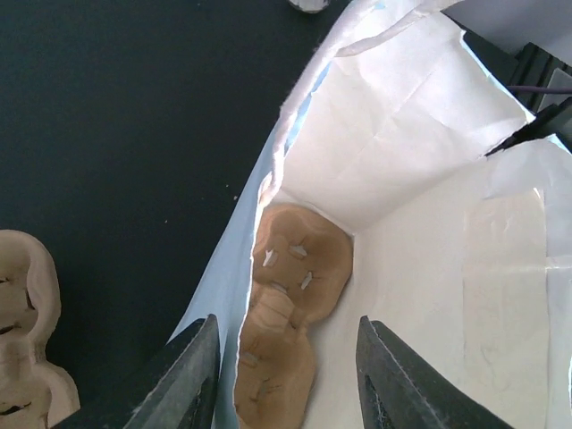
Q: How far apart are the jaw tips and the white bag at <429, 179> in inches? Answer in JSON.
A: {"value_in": 7.8}
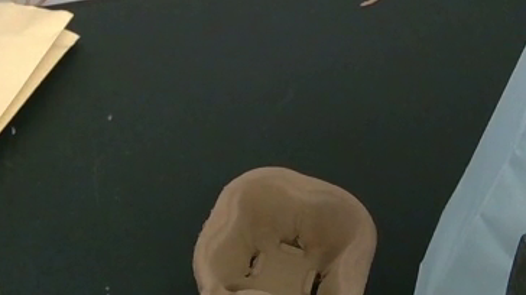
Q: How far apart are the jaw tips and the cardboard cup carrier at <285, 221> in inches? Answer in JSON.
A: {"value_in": 12.0}
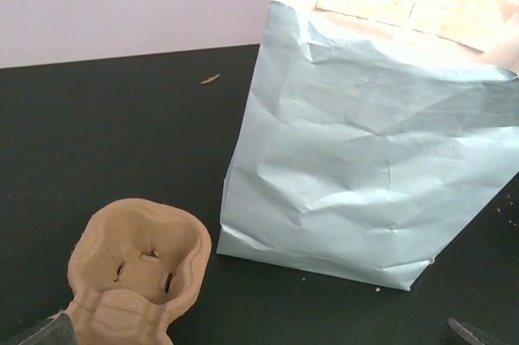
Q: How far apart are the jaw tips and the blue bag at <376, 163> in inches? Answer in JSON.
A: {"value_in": 7.8}
